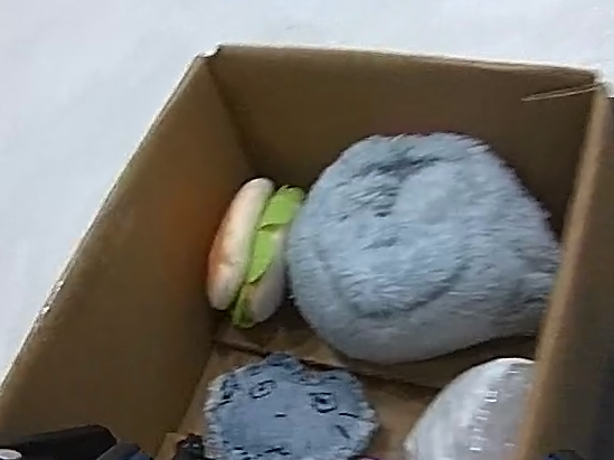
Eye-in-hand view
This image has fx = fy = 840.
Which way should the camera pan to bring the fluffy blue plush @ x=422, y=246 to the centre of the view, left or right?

Right

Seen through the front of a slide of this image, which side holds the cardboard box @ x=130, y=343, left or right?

Left

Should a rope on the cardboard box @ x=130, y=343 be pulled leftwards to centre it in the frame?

No

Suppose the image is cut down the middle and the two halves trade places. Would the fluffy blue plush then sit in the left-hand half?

Yes

